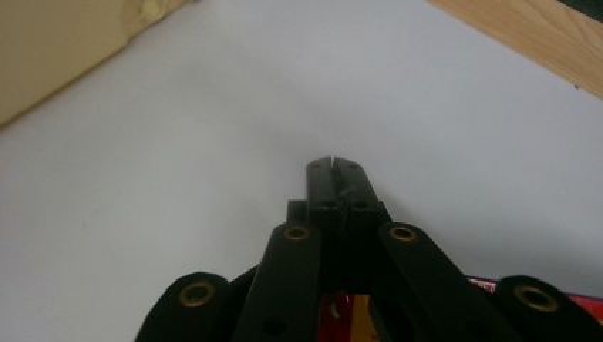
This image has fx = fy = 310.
Give me the direct distance from the point at <299, 197> to the point at <347, 292>. In cm, please. A rough figure will do.

about 8 cm

Please estimate how far the point at <282, 137> lies from the point at <131, 282>. In cm, please. A rough figure will do.

about 10 cm

Quick one: depth of the point at <299, 197> in cm? A rough figure will do.

about 16 cm

Tell me how far into the scene the point at <282, 137> sits, measured from the camera. In cm, please. A rough figure will do.

about 17 cm

